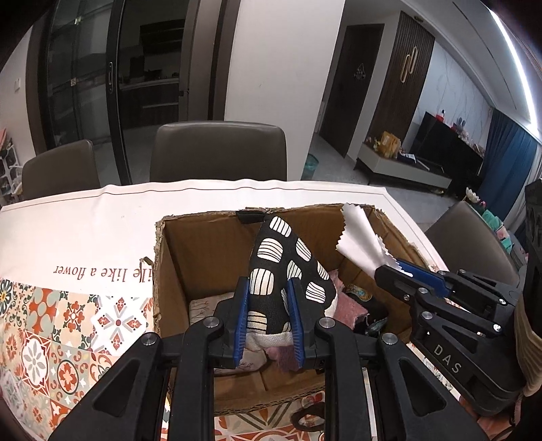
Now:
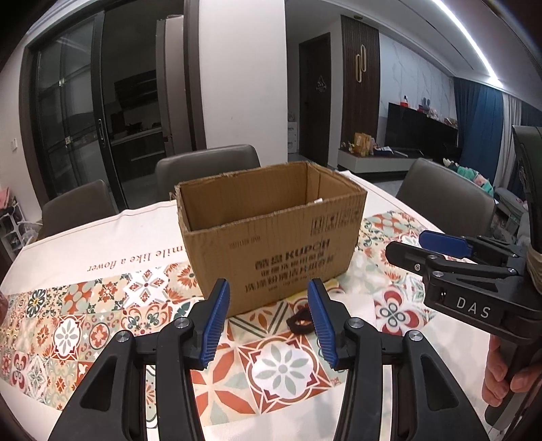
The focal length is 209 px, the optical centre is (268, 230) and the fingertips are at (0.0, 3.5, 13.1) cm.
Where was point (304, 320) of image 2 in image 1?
[310, 414]
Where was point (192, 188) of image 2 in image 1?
[186, 227]
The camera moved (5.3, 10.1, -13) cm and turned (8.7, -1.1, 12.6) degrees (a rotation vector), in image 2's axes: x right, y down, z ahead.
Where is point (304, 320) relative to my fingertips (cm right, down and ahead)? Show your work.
Same point in image 1: (310, 414)
Lens distortion: too large to triangulate
Depth by eye ≈ 26.8 cm
Right of the camera ≈ 4.9 cm
Down from the camera ≈ 12.4 cm
From the fingertips = (right, down, depth) − fingertips = (4.9, 12.4, 26.8) − (0.0, 3.5, 13.1) = (4.9, 8.9, 13.7) cm
Between the fingers? no
